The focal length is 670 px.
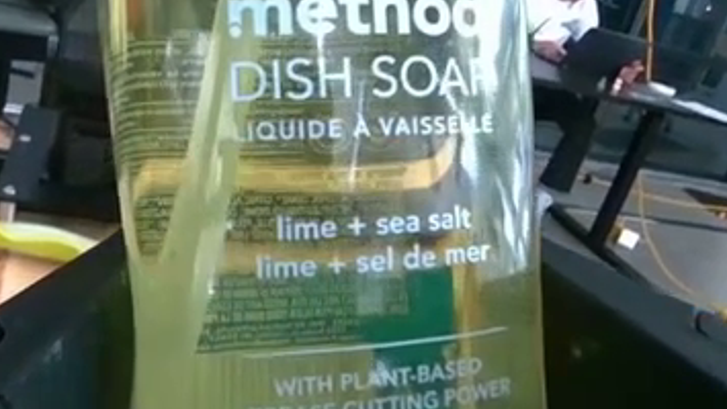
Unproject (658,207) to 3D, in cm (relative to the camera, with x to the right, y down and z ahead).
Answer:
(162.3, 0.2, 397.5)

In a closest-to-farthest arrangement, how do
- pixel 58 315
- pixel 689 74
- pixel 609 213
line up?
pixel 58 315
pixel 609 213
pixel 689 74

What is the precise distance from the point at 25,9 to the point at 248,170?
0.902 meters

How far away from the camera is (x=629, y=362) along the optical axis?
0.260 ft

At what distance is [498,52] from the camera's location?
8.7cm

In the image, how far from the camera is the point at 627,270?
3.014 metres

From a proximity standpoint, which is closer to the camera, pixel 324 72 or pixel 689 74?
pixel 324 72

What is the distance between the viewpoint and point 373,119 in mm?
82

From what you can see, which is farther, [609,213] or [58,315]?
[609,213]

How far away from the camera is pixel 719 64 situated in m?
4.316

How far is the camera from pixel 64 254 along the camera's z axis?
466 millimetres

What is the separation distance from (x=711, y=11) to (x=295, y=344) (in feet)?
15.359

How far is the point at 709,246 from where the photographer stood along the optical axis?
142.99 inches

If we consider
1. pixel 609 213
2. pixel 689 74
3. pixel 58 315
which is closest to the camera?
pixel 58 315

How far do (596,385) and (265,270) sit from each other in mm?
42

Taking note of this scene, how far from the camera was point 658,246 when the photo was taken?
3404 millimetres

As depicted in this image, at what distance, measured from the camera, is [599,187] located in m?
3.716

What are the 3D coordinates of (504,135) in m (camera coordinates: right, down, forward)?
(0.018, -0.009, 0.088)

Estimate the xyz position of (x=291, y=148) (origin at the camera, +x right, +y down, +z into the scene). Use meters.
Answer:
(-0.009, -0.007, 0.080)

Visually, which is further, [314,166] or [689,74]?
[689,74]

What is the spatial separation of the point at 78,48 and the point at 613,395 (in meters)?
0.477

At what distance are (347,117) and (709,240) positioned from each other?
4.025 meters

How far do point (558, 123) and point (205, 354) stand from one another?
130.16 inches
